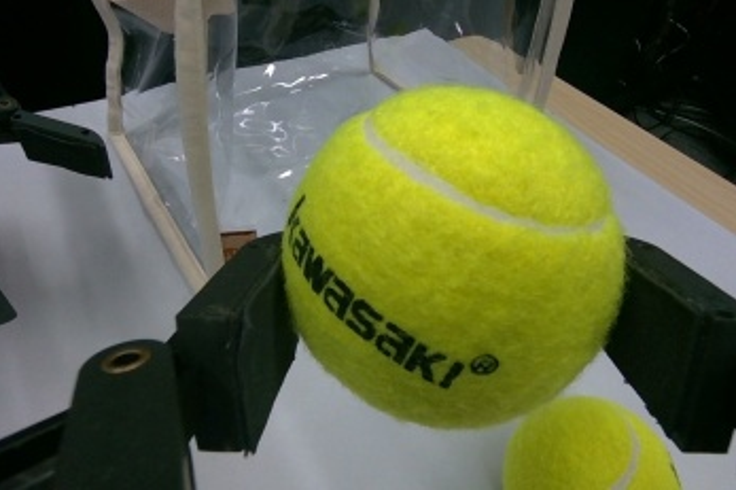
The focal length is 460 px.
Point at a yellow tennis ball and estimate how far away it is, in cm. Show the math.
Pixel: (584, 446)
Endpoints: (510, 443), (662, 443)
Span in the image = 662 - 510 = 152 px
Physical span ≈ 5.6 cm
Distance = focal length * physical span / span in the image = 460 * 5.6 / 152 = 16.9 cm
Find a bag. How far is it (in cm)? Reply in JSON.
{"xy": [249, 60], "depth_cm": 44.5}
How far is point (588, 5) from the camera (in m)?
1.378
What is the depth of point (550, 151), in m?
0.071
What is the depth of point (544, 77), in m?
0.309
